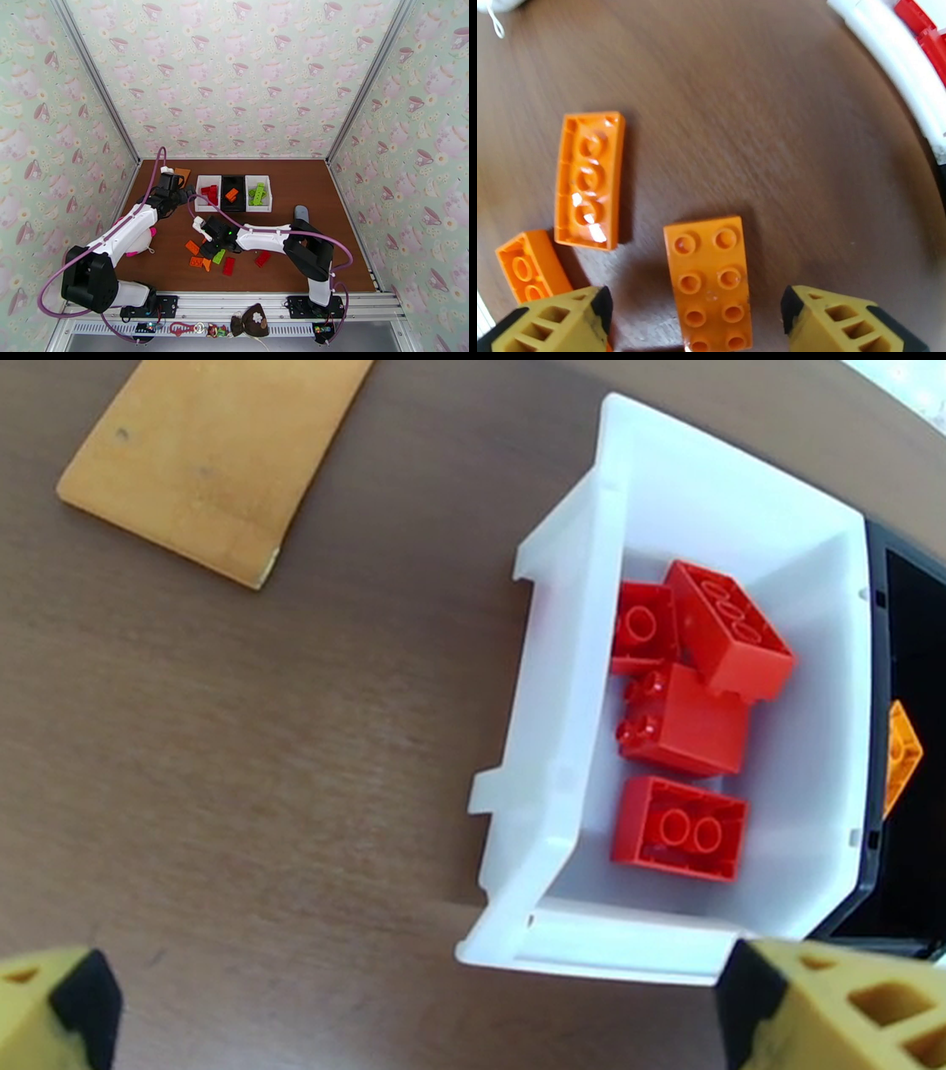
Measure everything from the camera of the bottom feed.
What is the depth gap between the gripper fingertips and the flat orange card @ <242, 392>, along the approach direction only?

21.2 cm

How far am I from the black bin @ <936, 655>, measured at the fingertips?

33.7 cm

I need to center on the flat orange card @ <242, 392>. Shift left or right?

Left

